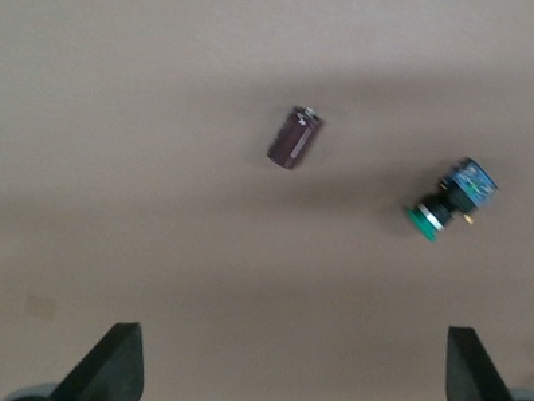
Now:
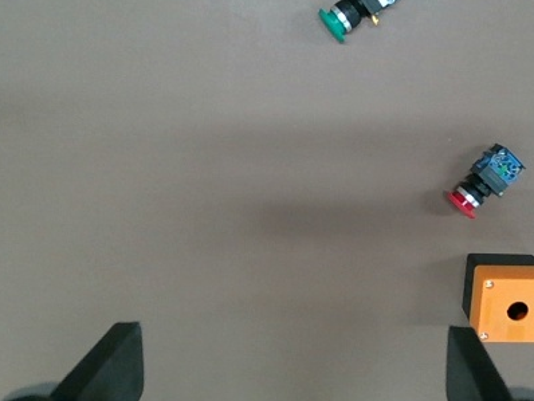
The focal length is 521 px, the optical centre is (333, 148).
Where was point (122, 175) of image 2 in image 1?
[206, 372]
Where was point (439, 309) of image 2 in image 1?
out of view
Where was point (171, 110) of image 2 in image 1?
[253, 309]
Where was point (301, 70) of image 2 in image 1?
[387, 263]
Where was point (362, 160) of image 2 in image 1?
hidden
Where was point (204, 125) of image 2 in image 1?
[288, 321]
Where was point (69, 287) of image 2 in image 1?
out of view
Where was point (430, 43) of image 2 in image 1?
[524, 229]
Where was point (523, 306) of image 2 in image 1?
out of view
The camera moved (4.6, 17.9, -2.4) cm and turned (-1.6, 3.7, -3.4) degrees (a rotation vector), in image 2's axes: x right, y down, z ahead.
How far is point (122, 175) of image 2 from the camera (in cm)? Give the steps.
In image 1: (206, 372)
Lens distortion: small
With the camera's turn undone = (206, 372) rotated by (1.6, -3.7, 3.4) degrees = (159, 350)
Disparity in y = 350 - 175 = 175 px
Pixels from centre = 350 - 148 = 202 px
Depth = (focal length * move down - pixels from centre * move ahead) / disparity = (521 * 17.9 - 202 * (-2.4)) / 175 = (9325.9 - (-484.8)) / 175 = 9810.7 / 175 = 56.1 cm
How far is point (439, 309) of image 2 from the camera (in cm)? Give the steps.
In image 1: out of view, so can't triangulate
Depth by eye ≈ 59.0 cm
